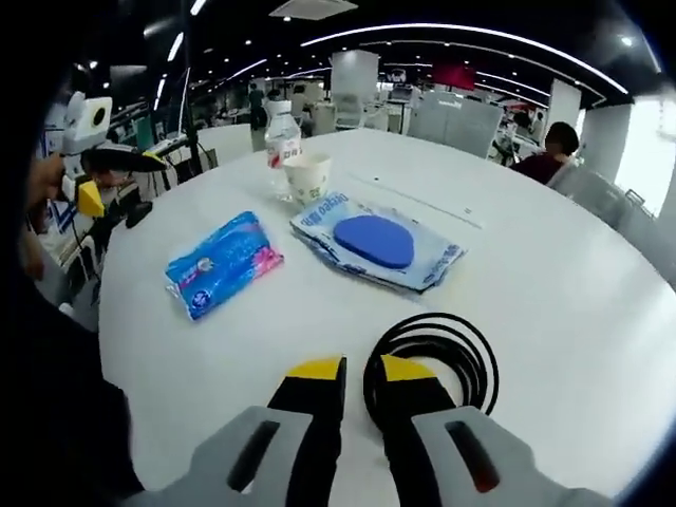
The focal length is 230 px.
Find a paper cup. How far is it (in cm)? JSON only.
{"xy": [306, 169], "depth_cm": 30.1}
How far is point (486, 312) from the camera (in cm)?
21.5
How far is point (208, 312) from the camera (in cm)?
20.5
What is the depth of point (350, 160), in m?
0.591
